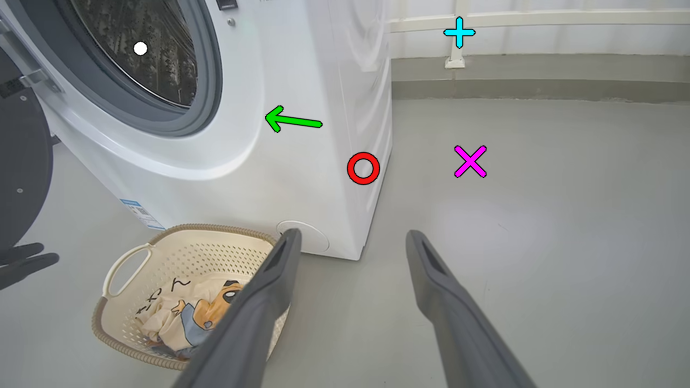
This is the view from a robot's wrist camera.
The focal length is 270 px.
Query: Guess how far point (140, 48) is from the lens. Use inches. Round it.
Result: around 19 inches
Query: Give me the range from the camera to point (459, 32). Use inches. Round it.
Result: around 34 inches
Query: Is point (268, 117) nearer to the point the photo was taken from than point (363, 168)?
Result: yes
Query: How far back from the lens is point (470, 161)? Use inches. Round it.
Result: around 27 inches
